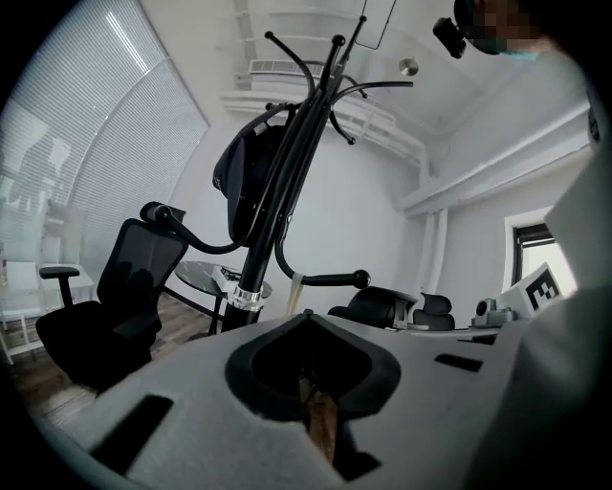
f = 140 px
Please tell me the depth of point [338, 300] as seen from the camera. Answer: 1.56 metres
Pick the farther one: point [426, 248] or point [432, 281]. Answer: point [426, 248]
In the actual world, point [432, 281] is how far from point [347, 156]? Answer: 1.82 metres
